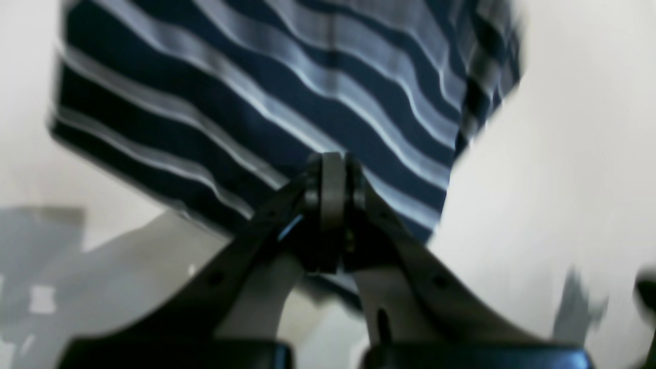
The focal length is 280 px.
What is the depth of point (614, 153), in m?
0.374
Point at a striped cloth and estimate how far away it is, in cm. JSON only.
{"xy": [217, 87], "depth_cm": 18.3}
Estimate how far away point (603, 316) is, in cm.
40.3
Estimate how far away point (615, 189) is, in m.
0.383
